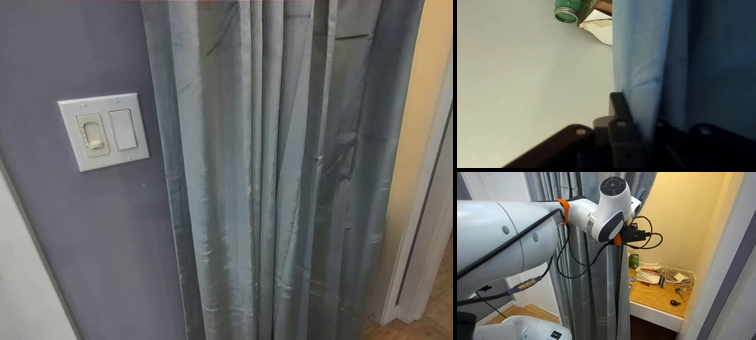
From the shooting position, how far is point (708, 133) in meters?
0.124

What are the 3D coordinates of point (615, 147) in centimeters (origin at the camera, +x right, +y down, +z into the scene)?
(0.3, 2.3, 10.5)

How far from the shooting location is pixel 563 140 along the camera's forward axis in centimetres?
11.3

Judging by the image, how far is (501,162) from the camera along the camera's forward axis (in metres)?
0.795

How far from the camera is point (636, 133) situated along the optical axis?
12.5cm

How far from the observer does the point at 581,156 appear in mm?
119

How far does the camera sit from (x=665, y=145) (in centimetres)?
11.1

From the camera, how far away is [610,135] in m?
0.119

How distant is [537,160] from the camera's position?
10.0 cm

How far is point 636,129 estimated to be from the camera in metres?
0.132
